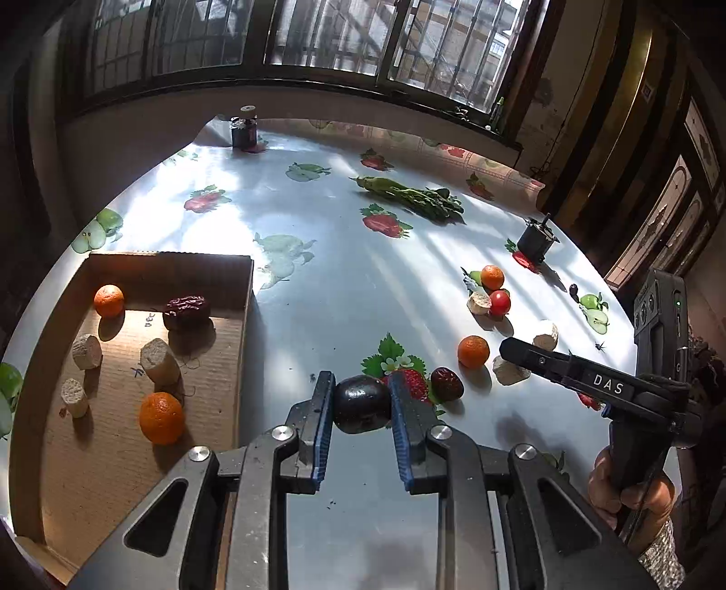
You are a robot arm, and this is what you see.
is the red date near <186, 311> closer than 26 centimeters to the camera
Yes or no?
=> yes
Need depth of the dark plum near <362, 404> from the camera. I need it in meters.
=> 0.105 meters
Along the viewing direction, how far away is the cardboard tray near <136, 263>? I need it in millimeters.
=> 204 millimeters
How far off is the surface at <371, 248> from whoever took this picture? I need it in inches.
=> 13.3 inches
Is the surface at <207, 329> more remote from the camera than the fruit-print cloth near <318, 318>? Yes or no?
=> no
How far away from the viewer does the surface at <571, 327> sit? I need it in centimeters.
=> 33.9 centimeters
